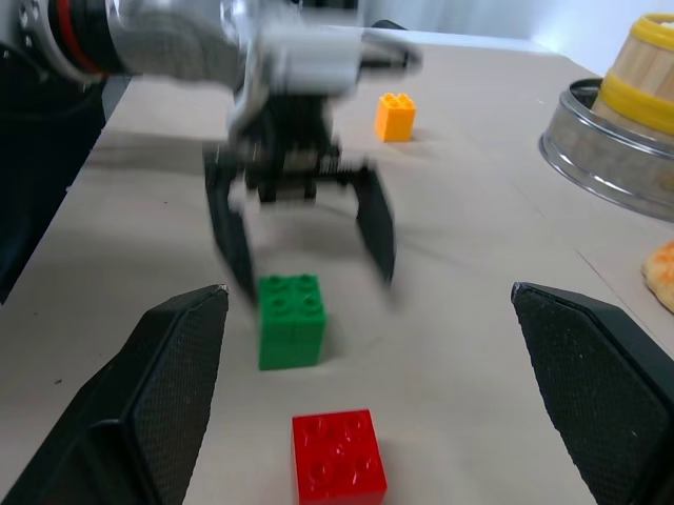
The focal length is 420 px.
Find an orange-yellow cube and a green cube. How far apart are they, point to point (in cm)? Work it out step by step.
Orange-yellow cube: at (396, 113), depth ≈ 41.5 cm
Green cube: at (293, 318), depth ≈ 20.0 cm
Offset across the image ≈ 19.0 cm
Depth offset = 41.5 - 20.0 = 21.5 cm
Total distance = √(offset across the image² + depth offset²) = √(19.0² + 21.5²) = 28.7 cm
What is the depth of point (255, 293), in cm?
22.2
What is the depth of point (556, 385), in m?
0.08
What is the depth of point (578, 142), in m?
0.41
